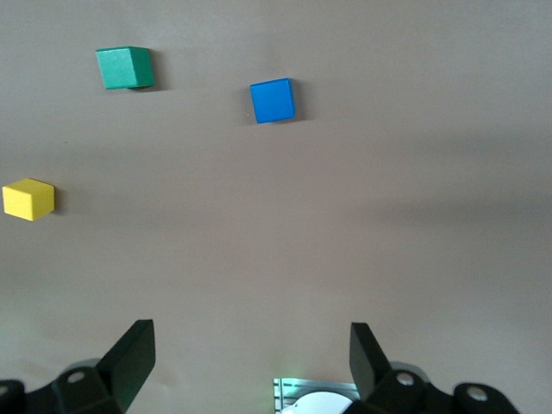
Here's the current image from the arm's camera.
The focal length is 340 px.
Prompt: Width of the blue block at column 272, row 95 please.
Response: 0.051 meters

